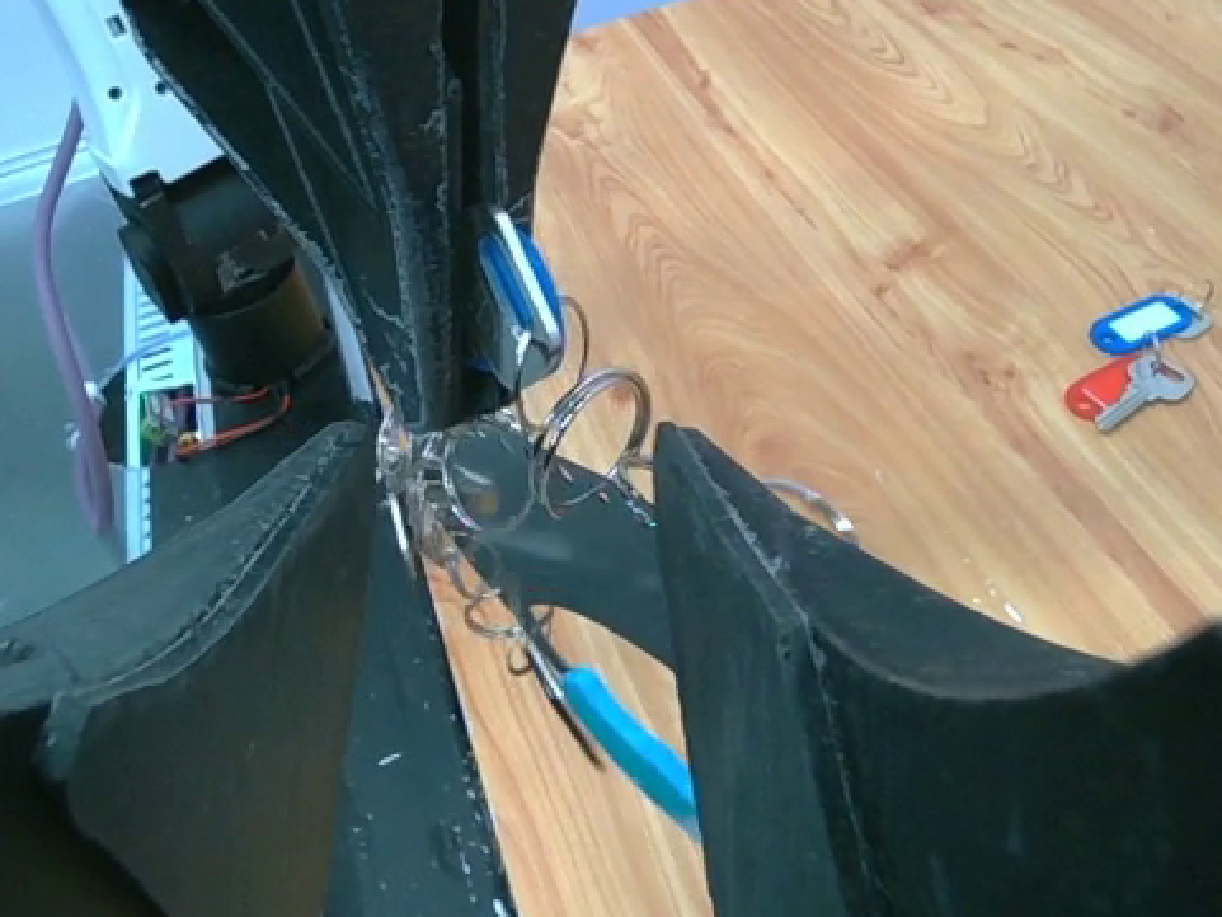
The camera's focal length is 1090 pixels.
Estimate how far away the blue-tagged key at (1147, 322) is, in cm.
51.5
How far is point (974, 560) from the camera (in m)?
0.432
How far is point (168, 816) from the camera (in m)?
0.066
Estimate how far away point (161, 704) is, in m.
0.065
